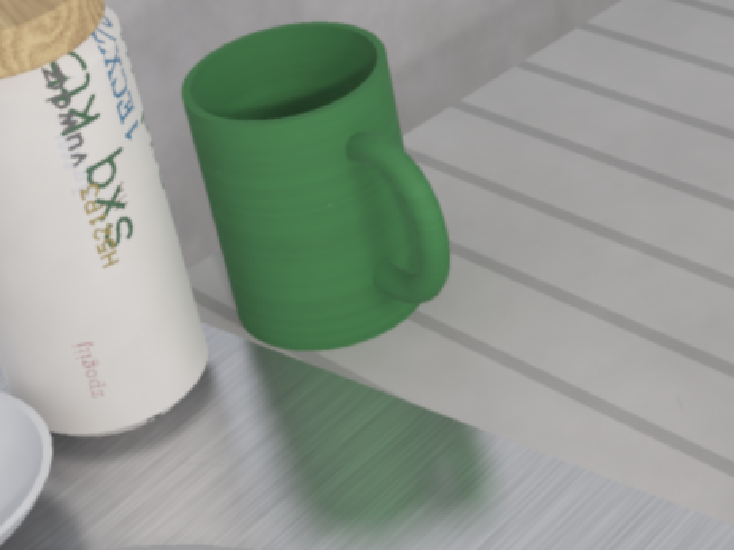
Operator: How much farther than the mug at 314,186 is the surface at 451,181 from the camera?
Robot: 11.3 centimeters
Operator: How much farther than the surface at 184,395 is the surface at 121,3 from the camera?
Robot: 44.5 centimeters
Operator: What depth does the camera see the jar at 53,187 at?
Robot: 60.6 centimeters
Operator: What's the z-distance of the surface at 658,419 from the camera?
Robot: 62.4 centimeters
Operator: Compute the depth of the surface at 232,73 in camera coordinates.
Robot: 69.2 centimeters
